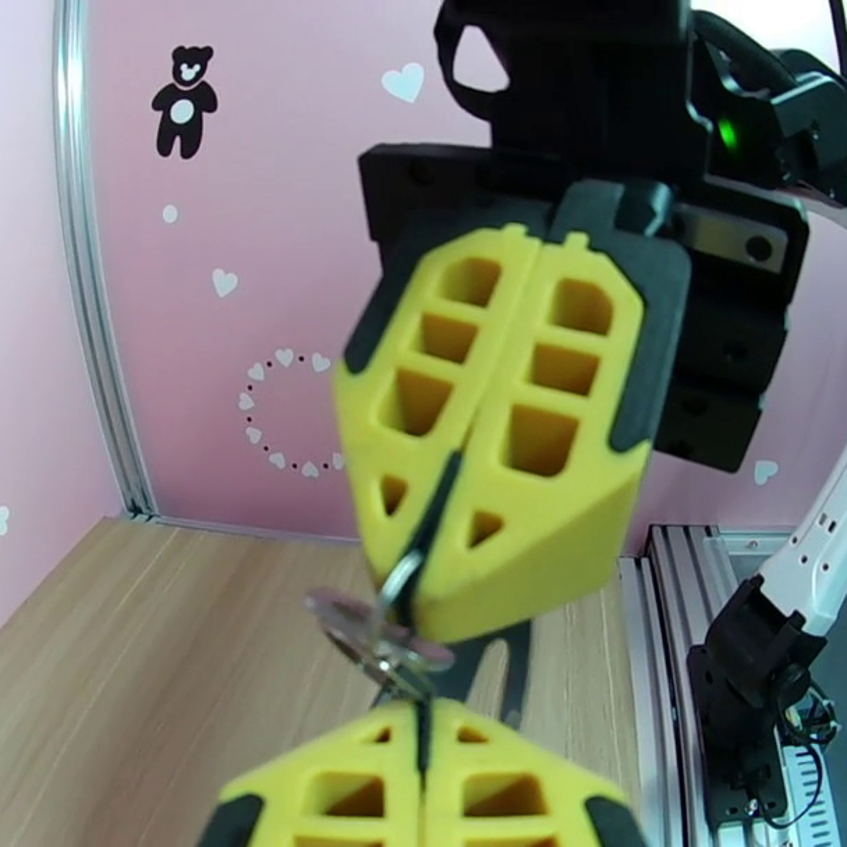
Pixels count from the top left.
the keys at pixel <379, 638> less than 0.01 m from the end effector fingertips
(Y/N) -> N
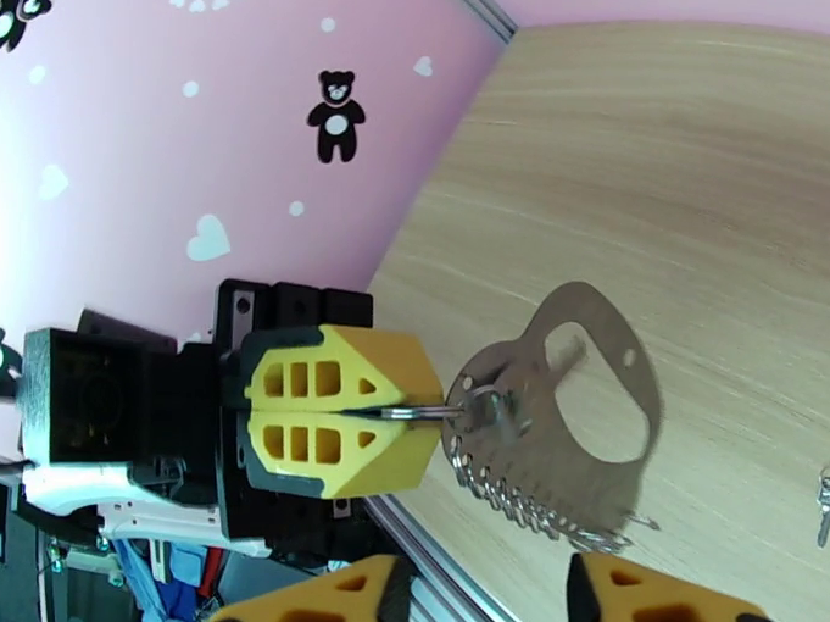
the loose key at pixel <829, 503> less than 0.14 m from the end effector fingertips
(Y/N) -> N
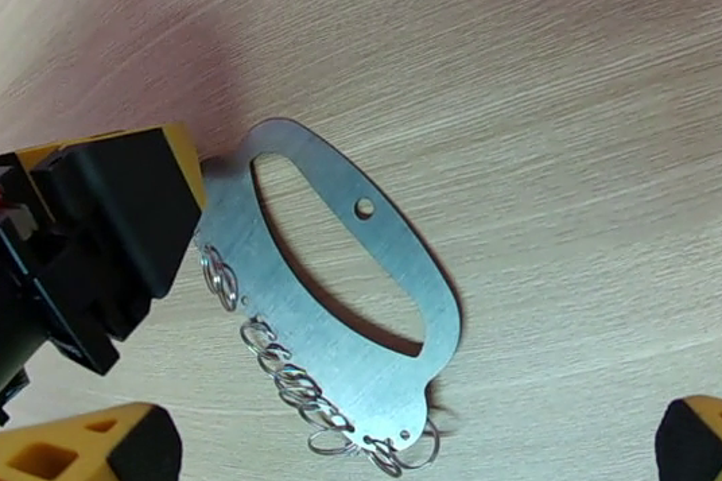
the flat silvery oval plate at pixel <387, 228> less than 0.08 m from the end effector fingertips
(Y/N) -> N
